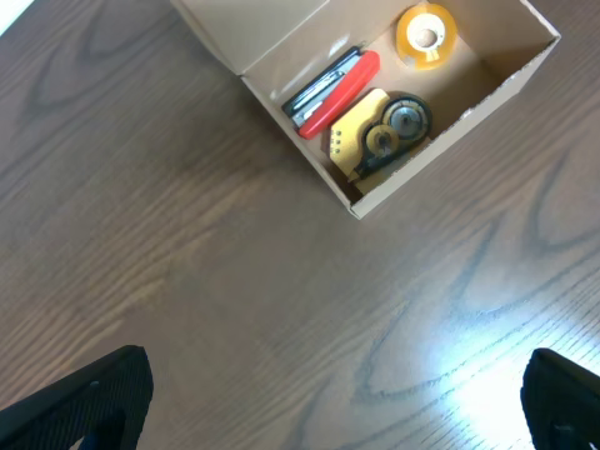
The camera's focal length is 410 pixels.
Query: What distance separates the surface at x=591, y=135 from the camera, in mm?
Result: about 344 millimetres
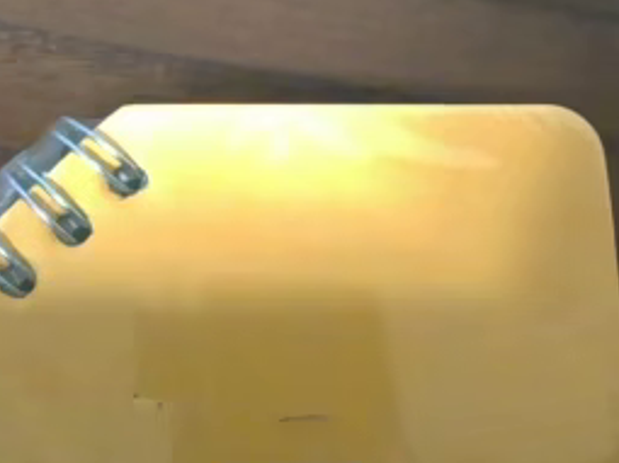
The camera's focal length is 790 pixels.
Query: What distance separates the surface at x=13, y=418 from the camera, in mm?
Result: about 89 millimetres
